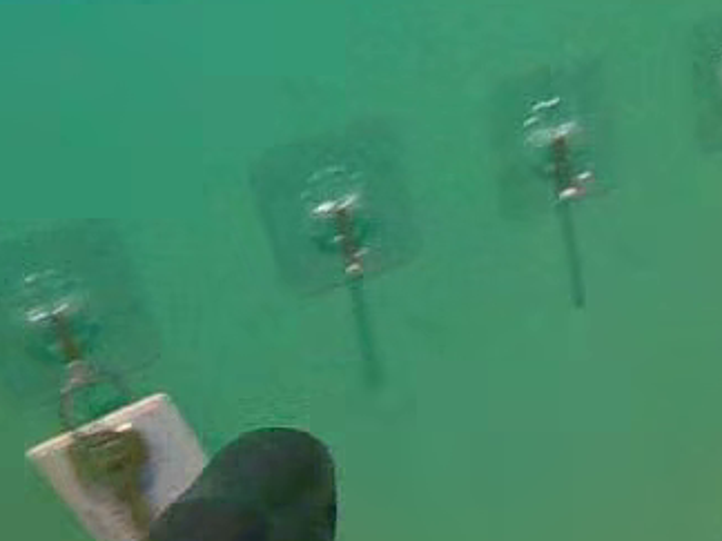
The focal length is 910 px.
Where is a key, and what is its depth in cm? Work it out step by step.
Position in the image: (110, 457)
Edges: (84, 482), (146, 480)
Size in the image = sqrt((146 - 84)^2 + (482 - 480)^2) = 62 px
Actual size ≈ 2.0 cm
Distance from the camera = focal length * actual size / size in the image = 910 * 2.0 / 62 = 29.4 cm
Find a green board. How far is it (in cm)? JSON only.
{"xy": [25, 50], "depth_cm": 26.0}
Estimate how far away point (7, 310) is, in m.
0.28
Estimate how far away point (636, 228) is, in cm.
37.3
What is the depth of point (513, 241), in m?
0.35
